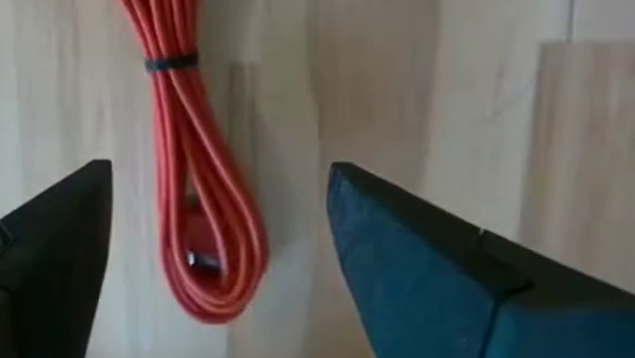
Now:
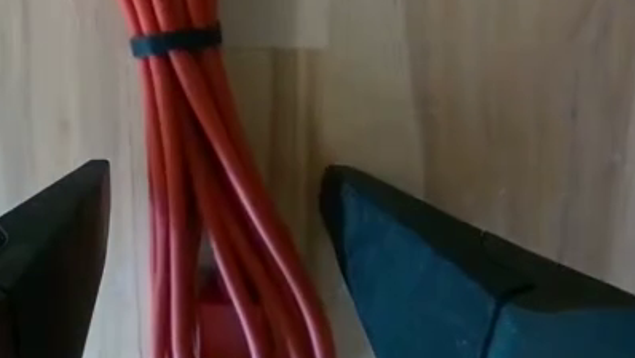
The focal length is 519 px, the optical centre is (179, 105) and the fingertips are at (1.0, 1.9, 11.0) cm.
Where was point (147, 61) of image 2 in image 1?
[155, 75]
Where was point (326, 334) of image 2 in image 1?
[263, 237]
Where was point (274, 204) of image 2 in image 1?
[231, 156]
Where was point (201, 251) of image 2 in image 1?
[188, 185]
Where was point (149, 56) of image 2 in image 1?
[156, 72]
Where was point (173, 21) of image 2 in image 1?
[170, 51]
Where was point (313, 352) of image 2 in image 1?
[254, 248]
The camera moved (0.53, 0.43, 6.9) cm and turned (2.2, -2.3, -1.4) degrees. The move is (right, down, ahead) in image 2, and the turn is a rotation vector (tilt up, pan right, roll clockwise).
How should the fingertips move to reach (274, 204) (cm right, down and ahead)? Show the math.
Match in image 1: (231, 156)
Lens distortion: small
Corrected for the turn = (231, 156) rotated by (-2.2, 2.3, 1.4) degrees = (251, 178)
Parallax in y = 178 - 204 = -26 px
Pixels from centre = 178 - 105 = 73 px
Depth = (focal length · move down - pixels from centre · move ahead) / parallax = (519 · 0.43 - 73 · 6.9) / (-26) = (223.17 - 503.7) / (-26) = -280.53 / (-26) = 10.8 cm
Right of the camera = (x - centre x) · depth / focal length = (274 - 179) · 10.8 / 519 = 2.0 cm
Down from the camera = (y - centre y) · depth / focal length = (204 - 105) · 10.8 / 519 = 2.1 cm
From the fingertips = (right, down, depth) - fingertips = (2.0, 2.1, 10.8) - (1.0, 1.9, 11.0) = (1.0, 0.2, -0.2) cm
Between the fingers? yes
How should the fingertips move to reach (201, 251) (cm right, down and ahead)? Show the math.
Match in image 1: (188, 185)
Lens distortion: small
Corrected for the turn = (188, 185) rotated by (-2.2, 2.3, 1.4) degrees = (207, 206)
Parallax in y = 206 - 251 = -45 px
Pixels from centre = 206 - 105 = 101 px
Depth = (focal length · move down - pixels from centre · move ahead) / parallax = (519 · 0.43 - 101 · 6.9) / (-45) = (223.17 - 696.9) / (-45) = -473.73 / (-45) = 10.5 cm
Right of the camera = (x - centre x) · depth / focal length = (201 - 179) · 10.5 / 519 = 0.4 cm
Down from the camera = (y - centre y) · depth / focal length = (251 - 105) · 10.5 / 519 = 3.0 cm
From the fingertips = (right, down, depth) - fingertips = (0.4, 3.0, 10.5) - (1.0, 1.9, 11.0) = (-0.6, 1.1, -0.5) cm
Between the fingers? yes
